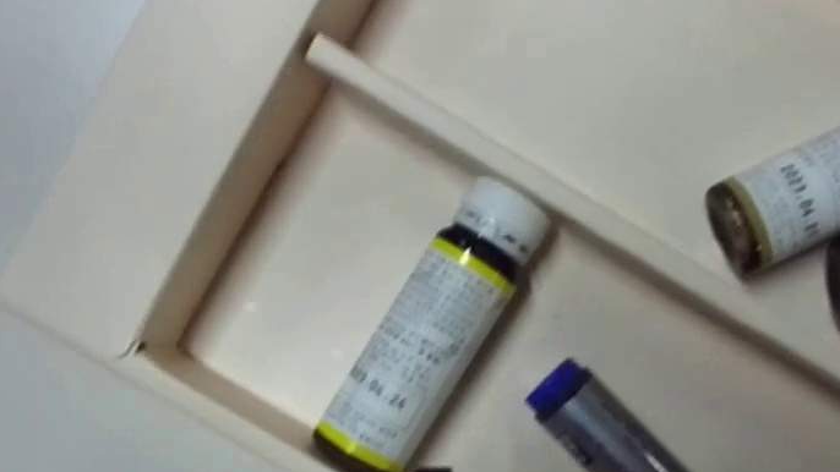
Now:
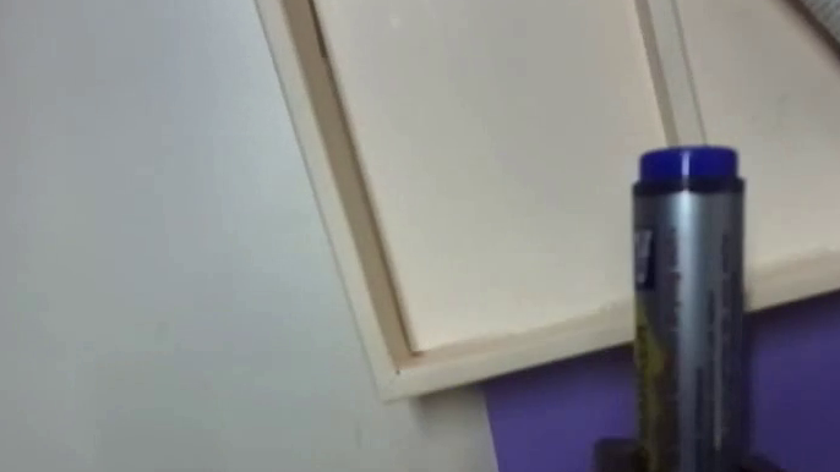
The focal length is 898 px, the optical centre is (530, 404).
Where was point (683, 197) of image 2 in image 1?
moved
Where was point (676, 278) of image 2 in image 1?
moved
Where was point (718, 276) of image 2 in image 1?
moved
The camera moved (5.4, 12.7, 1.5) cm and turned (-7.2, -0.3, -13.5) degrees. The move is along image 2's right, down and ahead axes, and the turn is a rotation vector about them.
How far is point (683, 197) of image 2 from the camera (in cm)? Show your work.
Match in image 1: it moved, so can't triangulate
Estimated depth ≈ 14.5 cm
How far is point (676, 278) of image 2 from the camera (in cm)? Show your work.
Match in image 1: it moved, so can't triangulate
Estimated depth ≈ 14.5 cm
